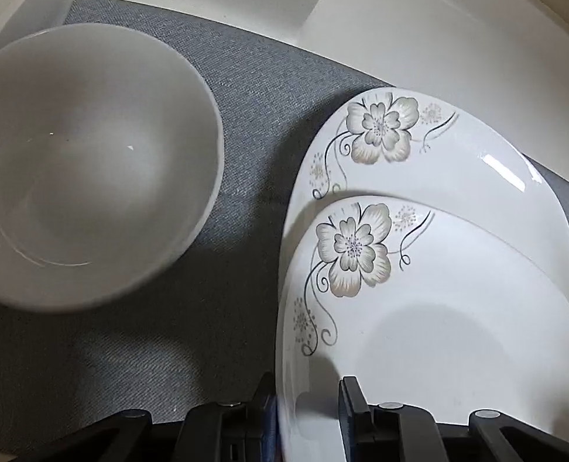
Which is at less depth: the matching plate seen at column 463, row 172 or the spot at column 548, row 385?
the spot at column 548, row 385
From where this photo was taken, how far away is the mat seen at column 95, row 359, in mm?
about 157 mm
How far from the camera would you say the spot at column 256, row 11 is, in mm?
about 240 mm
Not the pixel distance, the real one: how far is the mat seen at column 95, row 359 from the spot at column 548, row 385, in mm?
about 210 mm
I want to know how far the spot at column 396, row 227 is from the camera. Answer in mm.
about 183 mm
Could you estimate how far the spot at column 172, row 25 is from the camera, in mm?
about 213 mm
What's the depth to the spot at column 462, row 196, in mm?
about 221 mm
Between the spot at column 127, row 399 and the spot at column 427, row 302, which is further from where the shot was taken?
the spot at column 427, row 302
